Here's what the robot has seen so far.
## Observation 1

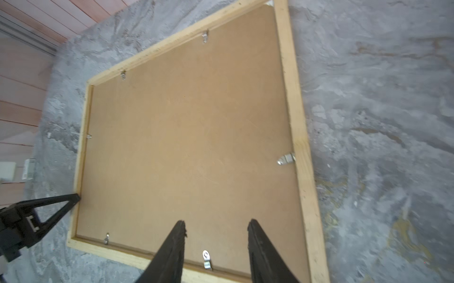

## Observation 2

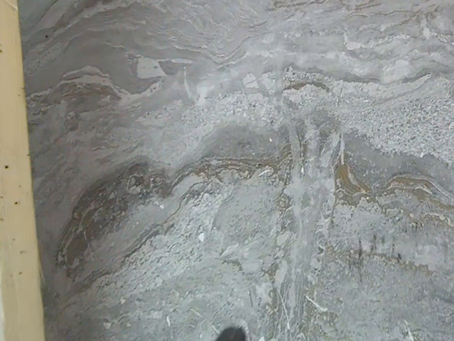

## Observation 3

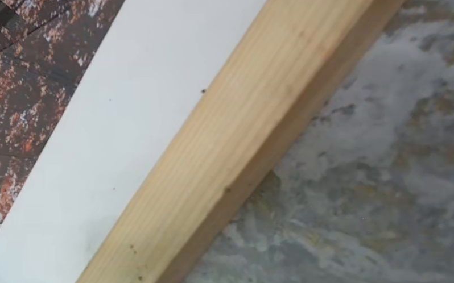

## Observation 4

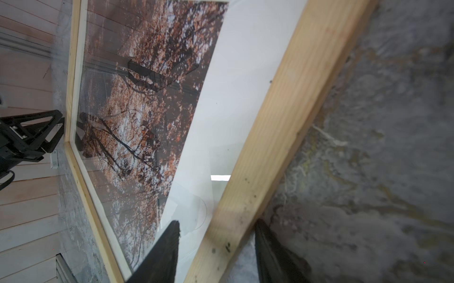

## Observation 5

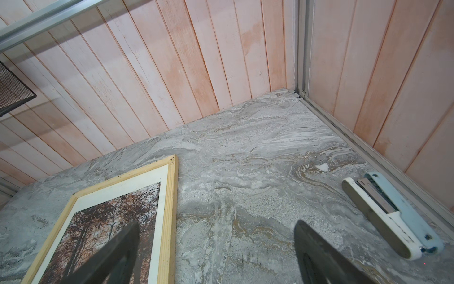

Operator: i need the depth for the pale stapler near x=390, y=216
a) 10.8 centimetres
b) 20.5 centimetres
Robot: b)
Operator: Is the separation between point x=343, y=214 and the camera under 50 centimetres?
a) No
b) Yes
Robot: b)
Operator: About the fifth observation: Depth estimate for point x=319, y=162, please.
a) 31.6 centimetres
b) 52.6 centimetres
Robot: a)
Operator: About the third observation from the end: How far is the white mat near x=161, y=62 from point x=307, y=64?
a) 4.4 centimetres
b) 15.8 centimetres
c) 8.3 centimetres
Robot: a)
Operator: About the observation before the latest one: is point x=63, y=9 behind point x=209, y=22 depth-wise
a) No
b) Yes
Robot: b)
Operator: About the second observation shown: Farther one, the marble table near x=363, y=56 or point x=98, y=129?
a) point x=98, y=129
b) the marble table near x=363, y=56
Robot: a)
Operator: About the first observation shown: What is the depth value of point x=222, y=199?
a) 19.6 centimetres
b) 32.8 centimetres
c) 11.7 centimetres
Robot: a)
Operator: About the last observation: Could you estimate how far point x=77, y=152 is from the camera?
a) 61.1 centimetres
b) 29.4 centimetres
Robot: a)
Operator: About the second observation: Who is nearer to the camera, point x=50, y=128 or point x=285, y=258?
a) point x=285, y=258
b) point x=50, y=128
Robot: a)
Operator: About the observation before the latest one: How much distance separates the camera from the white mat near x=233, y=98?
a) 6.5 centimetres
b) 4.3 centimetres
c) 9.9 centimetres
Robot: c)
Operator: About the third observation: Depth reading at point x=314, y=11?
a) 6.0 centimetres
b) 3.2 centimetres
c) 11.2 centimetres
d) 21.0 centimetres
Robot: c)
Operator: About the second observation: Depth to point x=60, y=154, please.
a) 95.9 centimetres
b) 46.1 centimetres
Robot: b)
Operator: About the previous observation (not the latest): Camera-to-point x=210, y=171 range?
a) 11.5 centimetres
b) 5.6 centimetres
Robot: a)
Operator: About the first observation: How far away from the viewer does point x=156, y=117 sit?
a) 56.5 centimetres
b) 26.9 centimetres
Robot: b)
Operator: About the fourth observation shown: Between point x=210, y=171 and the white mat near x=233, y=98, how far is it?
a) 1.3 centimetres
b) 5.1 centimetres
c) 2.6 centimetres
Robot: b)
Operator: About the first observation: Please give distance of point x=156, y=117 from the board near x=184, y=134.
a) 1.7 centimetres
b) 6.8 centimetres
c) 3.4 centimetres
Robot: b)
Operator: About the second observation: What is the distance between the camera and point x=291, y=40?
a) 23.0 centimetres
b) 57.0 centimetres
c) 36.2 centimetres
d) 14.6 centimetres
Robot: c)
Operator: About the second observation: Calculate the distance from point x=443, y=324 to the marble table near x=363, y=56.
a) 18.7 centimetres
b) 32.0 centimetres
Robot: a)
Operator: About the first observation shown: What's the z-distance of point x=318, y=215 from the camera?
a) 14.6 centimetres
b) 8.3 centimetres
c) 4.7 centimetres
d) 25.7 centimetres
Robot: a)
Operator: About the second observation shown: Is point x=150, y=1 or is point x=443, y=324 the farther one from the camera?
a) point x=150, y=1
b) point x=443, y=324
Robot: a)
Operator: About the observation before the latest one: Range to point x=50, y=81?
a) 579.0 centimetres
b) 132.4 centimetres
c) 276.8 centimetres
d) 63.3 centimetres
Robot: d)
